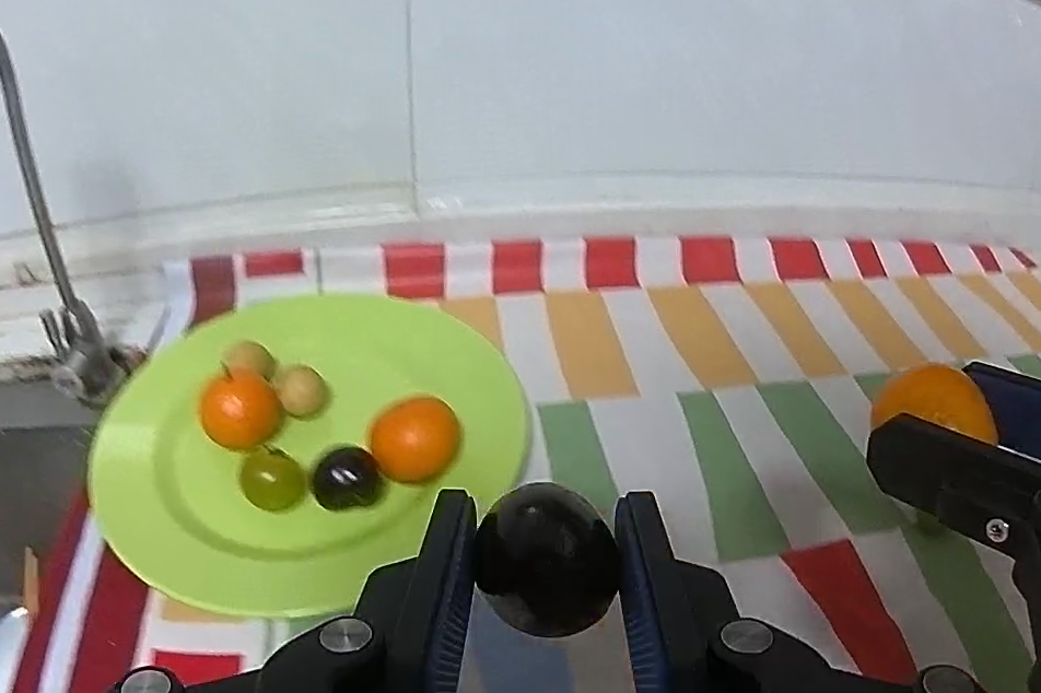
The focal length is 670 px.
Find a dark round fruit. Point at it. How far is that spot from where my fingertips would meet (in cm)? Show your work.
Where the fingertips would meet: pixel (544, 515), depth ~ 13.1 cm
Dark round fruit: pixel (542, 552), depth ~ 10.4 cm
Ahead = object depth - fingertip depth = 10.4 - 13.1 = -2.7 cm
Right of the fingertips ~ 0.0 cm
Down from the fingertips ~ -0.1 cm
Total distance = sqrt(ahead**2 + right**2 + down**2) = sqrt((-2.7)**2 + 0.0**2 + (-0.1)**2) = 2.7 cm
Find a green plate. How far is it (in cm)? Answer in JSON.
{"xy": [172, 507], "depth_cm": 26.7}
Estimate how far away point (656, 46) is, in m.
0.408
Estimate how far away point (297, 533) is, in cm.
27.0
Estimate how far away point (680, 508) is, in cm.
29.9
